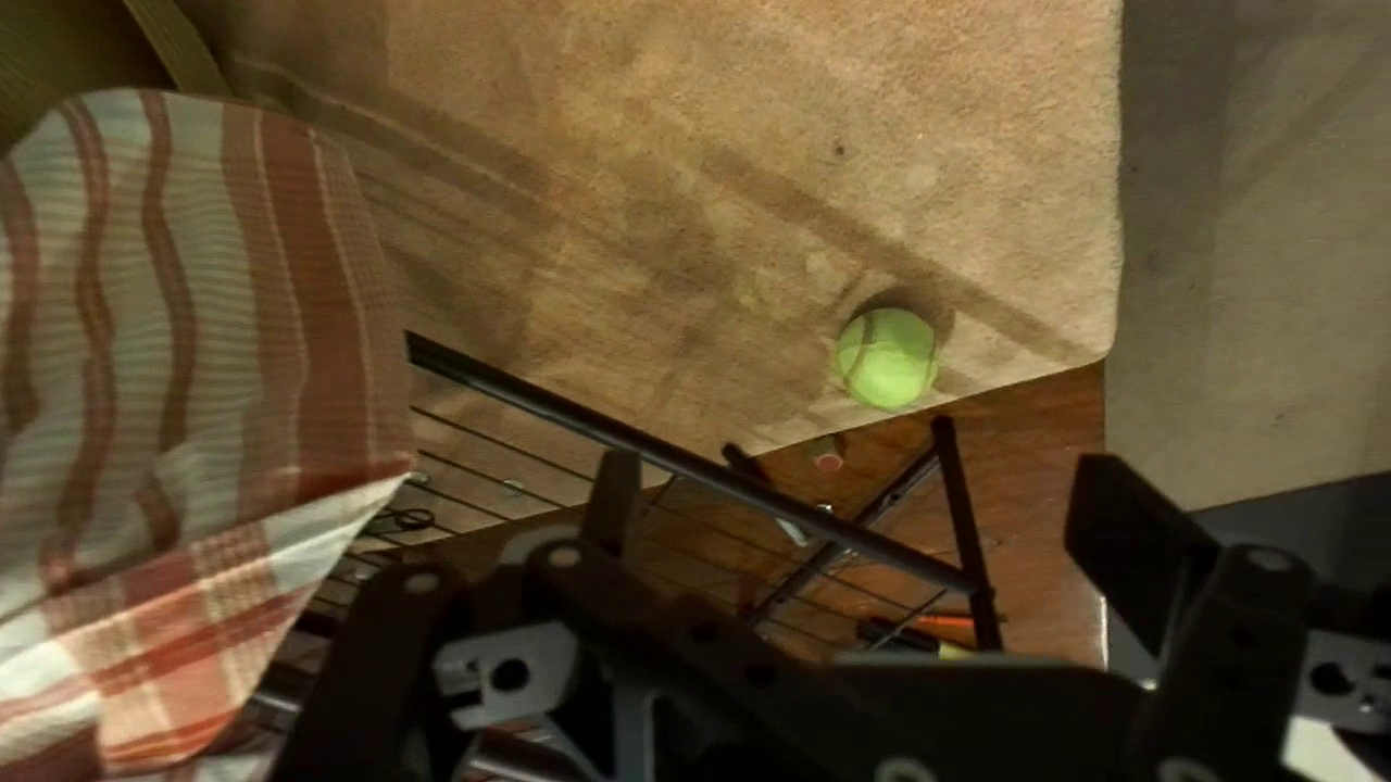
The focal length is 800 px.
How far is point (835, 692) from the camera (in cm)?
7.9
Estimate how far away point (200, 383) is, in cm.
29.8
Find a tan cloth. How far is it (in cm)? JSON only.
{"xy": [668, 175], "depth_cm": 46.6}
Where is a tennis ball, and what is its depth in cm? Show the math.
Location: (886, 345)
Endpoints: (886, 308), (886, 410)
Span in the image = 410 - 308 = 102 px
Real span: about 6.2 cm
Depth = focal length * real span / span in the image = 800 * 6.2 / 102 = 48.6 cm
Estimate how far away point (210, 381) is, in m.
0.30
